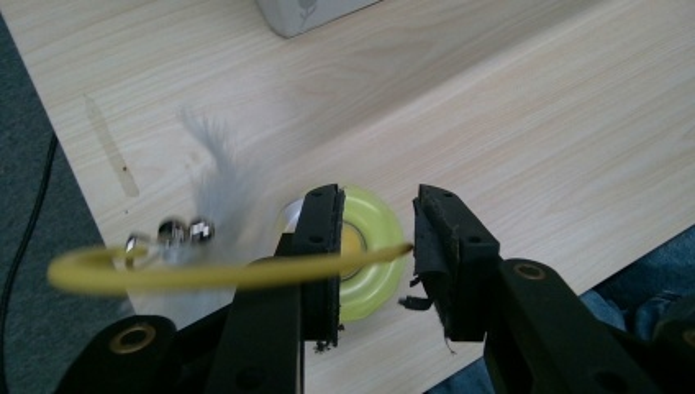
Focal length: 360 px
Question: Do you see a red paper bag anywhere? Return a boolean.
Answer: false

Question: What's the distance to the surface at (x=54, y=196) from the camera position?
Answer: 85.4 centimetres

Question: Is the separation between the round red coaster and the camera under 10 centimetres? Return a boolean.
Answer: I can't find the round red coaster in this picture.

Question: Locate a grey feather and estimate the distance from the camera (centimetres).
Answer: (x=227, y=184), 27.3 centimetres

